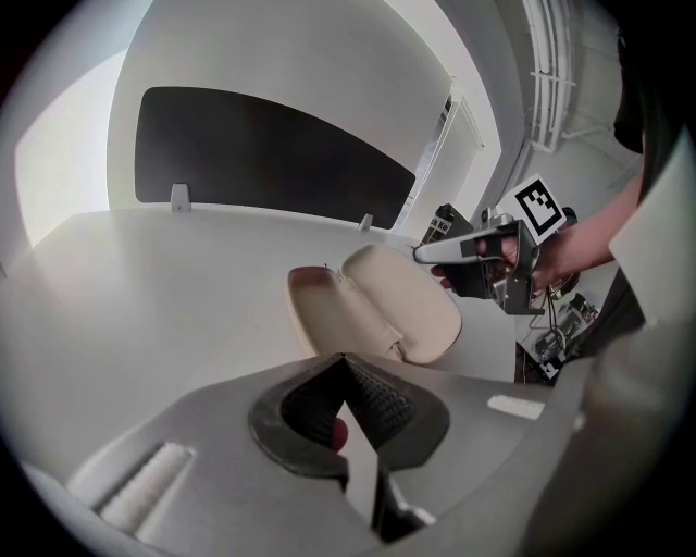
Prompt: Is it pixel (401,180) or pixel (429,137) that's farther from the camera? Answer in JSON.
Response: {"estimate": "pixel (429,137)"}

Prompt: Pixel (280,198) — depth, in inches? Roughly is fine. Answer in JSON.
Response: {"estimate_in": 14}

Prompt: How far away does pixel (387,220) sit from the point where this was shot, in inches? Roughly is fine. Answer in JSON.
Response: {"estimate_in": 24}

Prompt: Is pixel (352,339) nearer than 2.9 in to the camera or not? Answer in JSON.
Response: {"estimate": false}

